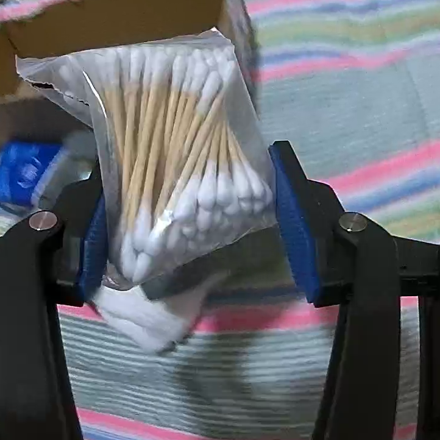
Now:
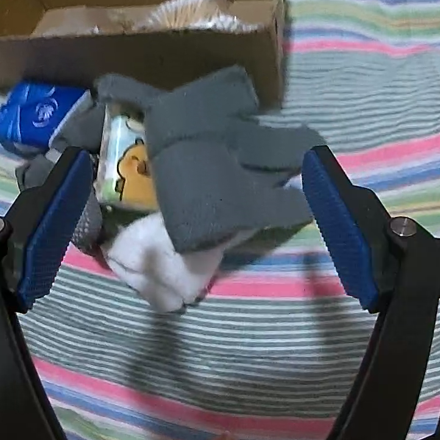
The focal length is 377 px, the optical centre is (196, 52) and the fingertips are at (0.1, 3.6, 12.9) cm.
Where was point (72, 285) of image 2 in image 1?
[71, 331]
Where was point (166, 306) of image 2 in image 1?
[156, 346]
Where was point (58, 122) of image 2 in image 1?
[38, 181]
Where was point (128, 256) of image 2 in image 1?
[113, 305]
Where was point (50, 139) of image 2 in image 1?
[34, 199]
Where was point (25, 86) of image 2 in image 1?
[13, 146]
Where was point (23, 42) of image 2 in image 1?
[6, 103]
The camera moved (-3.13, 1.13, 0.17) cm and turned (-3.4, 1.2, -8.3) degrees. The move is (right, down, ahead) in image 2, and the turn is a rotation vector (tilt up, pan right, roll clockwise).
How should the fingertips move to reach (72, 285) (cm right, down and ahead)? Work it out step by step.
In image 1: (71, 331)
Lens distortion: too large to triangulate
Depth ≈ 18.3 cm
Right of the camera ≈ -7.3 cm
Down from the camera ≈ 13.8 cm
Offset = (right, down, depth) - fingertips = (-7.3, 13.8, 18.3) - (0.1, 3.6, 12.9) = (-7.4, 10.2, 5.4) cm
Is that point where the fingertips would close? no
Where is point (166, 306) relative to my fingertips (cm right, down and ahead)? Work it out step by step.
In image 1: (156, 346)
Lens distortion: too large to triangulate
Depth ≈ 15.9 cm
Right of the camera ≈ -1.5 cm
Down from the camera ≈ 12.9 cm
Offset = (right, down, depth) - fingertips = (-1.5, 12.9, 15.9) - (0.1, 3.6, 12.9) = (-1.6, 9.3, 3.0) cm
Is that point where the fingertips would close? no
